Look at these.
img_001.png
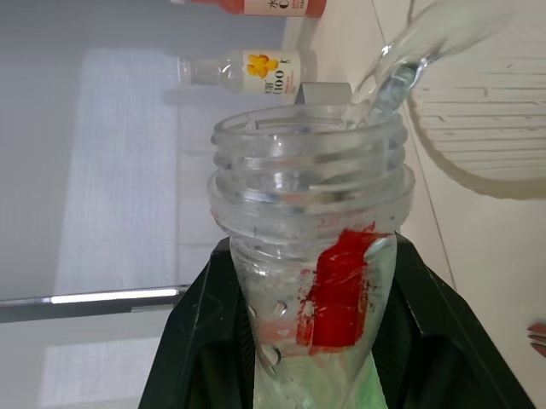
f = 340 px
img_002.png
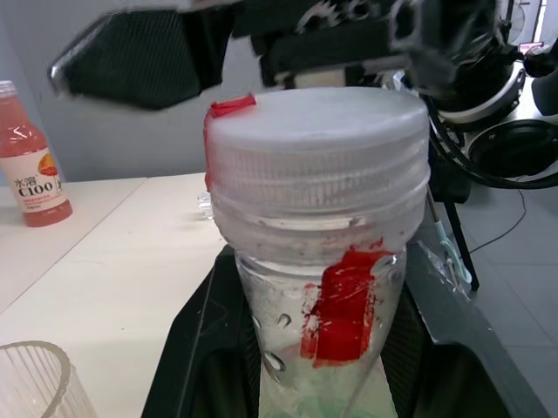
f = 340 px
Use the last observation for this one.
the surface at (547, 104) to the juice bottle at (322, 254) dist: 267 mm.
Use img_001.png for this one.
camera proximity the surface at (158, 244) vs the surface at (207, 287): The surface at (207, 287).
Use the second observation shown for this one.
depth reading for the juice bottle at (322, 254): 55 mm.
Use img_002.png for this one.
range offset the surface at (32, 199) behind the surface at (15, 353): 326 mm.
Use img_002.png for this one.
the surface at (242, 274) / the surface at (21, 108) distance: 558 mm.
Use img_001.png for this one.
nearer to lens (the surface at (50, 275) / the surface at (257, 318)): The surface at (257, 318).
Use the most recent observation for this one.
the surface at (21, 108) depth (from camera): 471 mm.
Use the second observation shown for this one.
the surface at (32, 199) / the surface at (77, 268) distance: 171 mm.
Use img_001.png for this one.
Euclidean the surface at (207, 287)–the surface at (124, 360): 631 mm.
